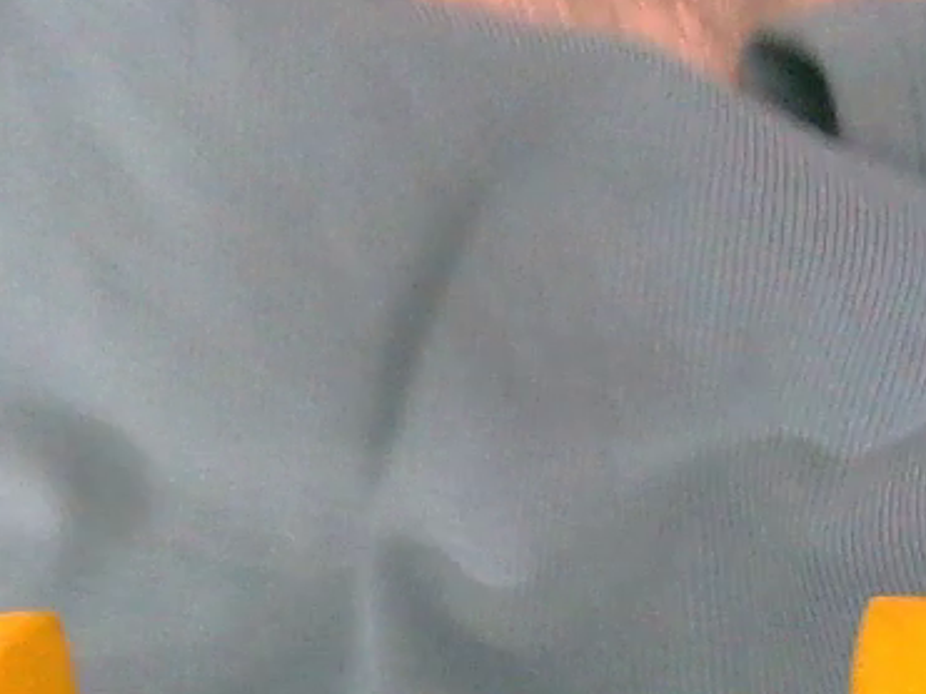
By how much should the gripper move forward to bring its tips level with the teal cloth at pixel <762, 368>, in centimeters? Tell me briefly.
The approach-axis offset between the TCP and the teal cloth at pixel <762, 368> is 6.3 cm.
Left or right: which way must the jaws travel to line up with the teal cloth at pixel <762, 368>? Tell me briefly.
Compared with the jaws, the teal cloth at pixel <762, 368> is off to the right.
